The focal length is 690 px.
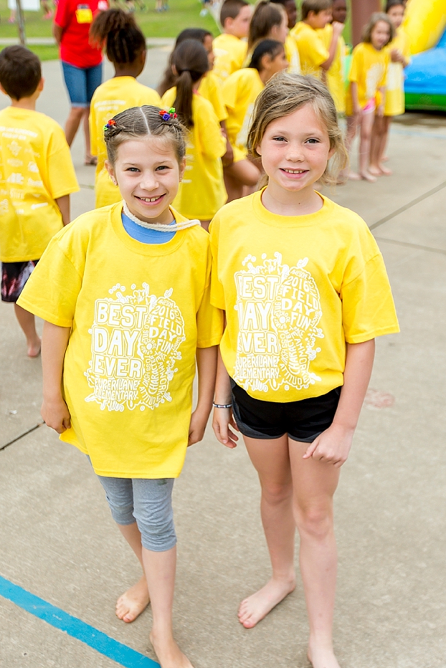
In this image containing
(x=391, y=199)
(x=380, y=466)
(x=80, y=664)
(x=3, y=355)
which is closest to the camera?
(x=80, y=664)

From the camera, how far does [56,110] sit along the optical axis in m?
9.47

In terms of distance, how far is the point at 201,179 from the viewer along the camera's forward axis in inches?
159

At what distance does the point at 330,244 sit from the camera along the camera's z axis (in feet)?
5.53

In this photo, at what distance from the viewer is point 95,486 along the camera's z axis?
9.35 feet

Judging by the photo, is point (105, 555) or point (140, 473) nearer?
point (140, 473)

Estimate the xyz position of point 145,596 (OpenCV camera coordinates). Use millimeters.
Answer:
(-258, 880, 2277)

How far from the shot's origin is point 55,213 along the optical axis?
3.50 m

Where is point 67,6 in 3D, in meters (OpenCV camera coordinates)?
(-1.43, -3.02, 6.50)

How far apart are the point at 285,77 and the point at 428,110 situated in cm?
938

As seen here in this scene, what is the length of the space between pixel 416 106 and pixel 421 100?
127mm

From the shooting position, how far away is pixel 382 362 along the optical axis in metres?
3.81

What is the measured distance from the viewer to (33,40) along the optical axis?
17744 millimetres

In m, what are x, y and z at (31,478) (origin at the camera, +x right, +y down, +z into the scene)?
(-0.81, 0.61, 2.89)

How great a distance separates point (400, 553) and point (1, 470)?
66.0 inches

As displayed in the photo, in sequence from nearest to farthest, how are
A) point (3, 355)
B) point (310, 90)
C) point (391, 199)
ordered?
point (310, 90)
point (3, 355)
point (391, 199)

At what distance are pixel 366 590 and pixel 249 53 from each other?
13.4ft

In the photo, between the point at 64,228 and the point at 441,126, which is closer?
the point at 64,228

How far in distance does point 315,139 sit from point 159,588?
4.44 ft

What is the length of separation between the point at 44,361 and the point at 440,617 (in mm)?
1526

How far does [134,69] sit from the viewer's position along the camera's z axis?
3835 millimetres

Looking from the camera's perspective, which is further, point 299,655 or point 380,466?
point 380,466

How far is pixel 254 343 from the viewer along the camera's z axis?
176 cm
